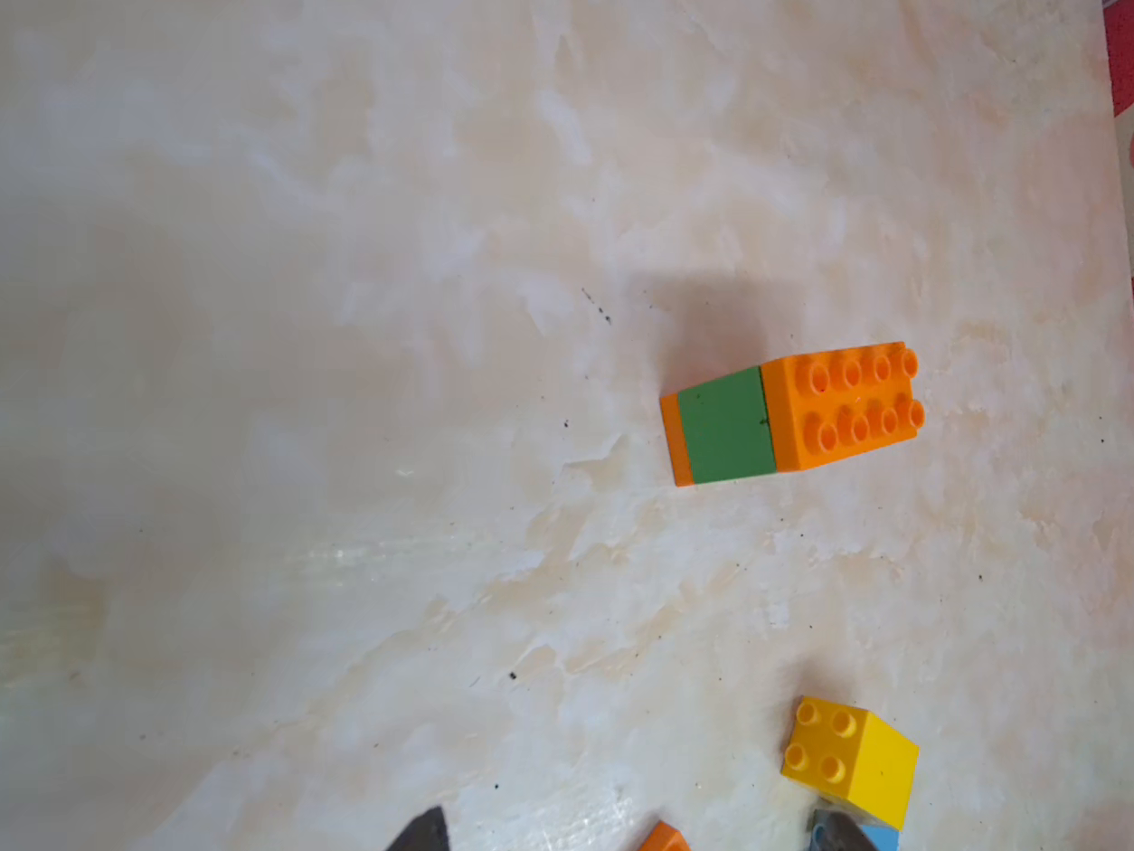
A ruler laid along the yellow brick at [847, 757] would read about 0.049 m.
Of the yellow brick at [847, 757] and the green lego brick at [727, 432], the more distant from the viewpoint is the yellow brick.
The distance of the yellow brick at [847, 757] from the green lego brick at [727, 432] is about 0.125 m.
